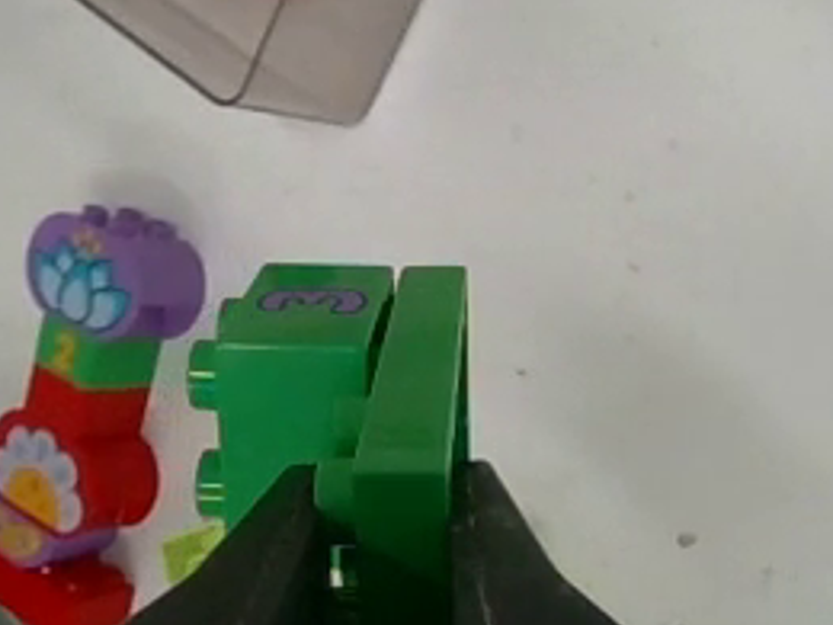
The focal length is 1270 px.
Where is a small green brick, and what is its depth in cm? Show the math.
Location: (88, 363)
Endpoints: (40, 346), (152, 373)
Apparent size = sqrt((152 - 40)^2 + (373 - 346)^2) = 115 px
Actual size ≈ 4.1 cm
Distance = focal length * actual size / apparent size = 1270 * 4.1 / 115 = 45.3 cm
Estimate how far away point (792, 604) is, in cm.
33.7
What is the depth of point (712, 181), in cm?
34.9
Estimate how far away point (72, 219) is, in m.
0.452
